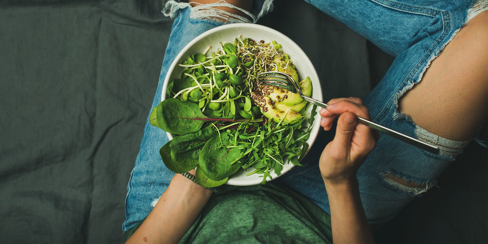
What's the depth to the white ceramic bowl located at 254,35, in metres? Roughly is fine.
0.45
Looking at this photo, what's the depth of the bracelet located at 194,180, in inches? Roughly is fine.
18
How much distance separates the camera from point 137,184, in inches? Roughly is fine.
23
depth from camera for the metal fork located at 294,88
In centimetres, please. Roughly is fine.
41
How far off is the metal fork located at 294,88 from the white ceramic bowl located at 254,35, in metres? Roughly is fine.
0.09
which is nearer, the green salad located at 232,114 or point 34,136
green salad located at 232,114
